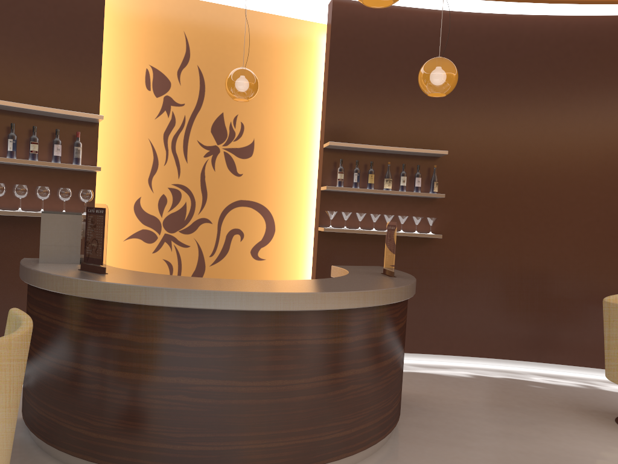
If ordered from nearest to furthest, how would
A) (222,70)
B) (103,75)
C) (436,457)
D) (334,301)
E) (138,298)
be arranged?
(138,298) < (334,301) < (436,457) < (103,75) < (222,70)

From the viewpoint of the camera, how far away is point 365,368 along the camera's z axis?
3.28 metres

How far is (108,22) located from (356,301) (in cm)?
427

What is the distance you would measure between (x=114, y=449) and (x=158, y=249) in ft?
10.3

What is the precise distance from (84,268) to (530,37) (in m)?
5.00

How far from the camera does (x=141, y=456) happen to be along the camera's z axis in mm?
2876

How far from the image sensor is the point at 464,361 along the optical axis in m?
5.93

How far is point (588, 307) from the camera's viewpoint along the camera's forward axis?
18.6 feet

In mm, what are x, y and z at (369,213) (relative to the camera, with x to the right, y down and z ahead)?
(648, -197, 5722)

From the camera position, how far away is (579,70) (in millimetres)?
5645

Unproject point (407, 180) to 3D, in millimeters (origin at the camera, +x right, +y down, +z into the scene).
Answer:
(1061, -548, 5752)

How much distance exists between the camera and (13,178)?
4514mm

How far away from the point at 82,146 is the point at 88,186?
36 cm

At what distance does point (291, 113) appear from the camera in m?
6.26

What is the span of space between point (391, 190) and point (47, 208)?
336 cm

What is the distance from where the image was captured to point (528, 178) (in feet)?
18.8

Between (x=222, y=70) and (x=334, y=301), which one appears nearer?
(x=334, y=301)

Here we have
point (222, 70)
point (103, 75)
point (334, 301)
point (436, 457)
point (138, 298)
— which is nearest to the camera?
point (138, 298)

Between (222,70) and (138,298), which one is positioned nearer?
(138,298)

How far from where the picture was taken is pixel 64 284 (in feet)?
9.75

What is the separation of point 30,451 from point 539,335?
4.87 m

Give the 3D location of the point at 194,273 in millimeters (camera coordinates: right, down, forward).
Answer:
(-1283, 468, 5975)

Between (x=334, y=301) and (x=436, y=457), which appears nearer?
(x=334, y=301)
